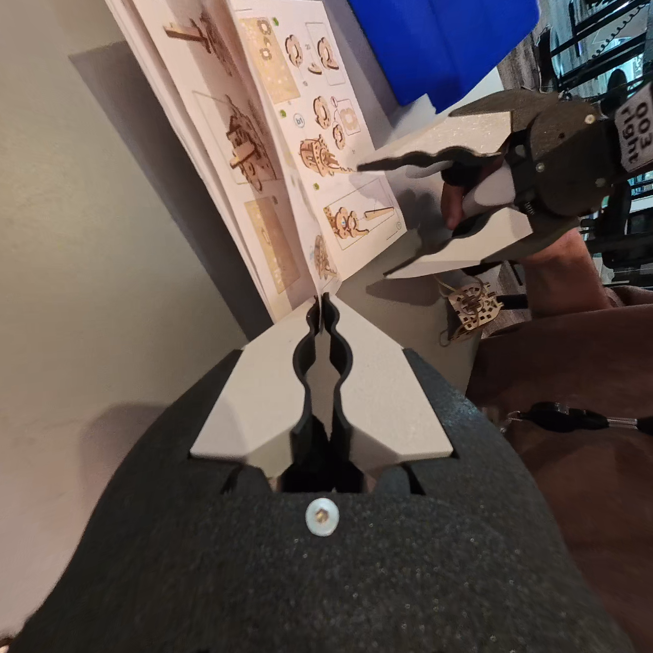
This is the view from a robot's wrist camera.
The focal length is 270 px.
Find the depth of the spot at pixel (535, 54). Measure in millimeters. Tell me briefly. Roughly 2373 mm from the viewpoint.
Pick the farther one: the spot at pixel (618, 315) or the spot at pixel (142, 54). Answer in a sentence. It would be the spot at pixel (618, 315).
Camera-to-spot at pixel (382, 63) range (millimeters)? Answer in a sentence. The camera is 223 mm from the spot at pixel (382, 63).
Please tell me the depth of the spot at pixel (523, 53) as seen from the camera. Measure in millimeters. Answer in a sentence. I'd say 2214 mm.
How far away does the spot at pixel (226, 268) sit from the point where this was shot (millimeters)? Tell me briefly. 151 mm, roughly.
Estimate the true distance between the spot at pixel (535, 54) and the spot at pixel (618, 315). Measure in millimeters. Tell me briefly. About 3498 mm, straight-line.
Please report the distance between the lens and the spot at pixel (268, 435). Measure in millimeters. Tell me briefly. Around 68 mm.
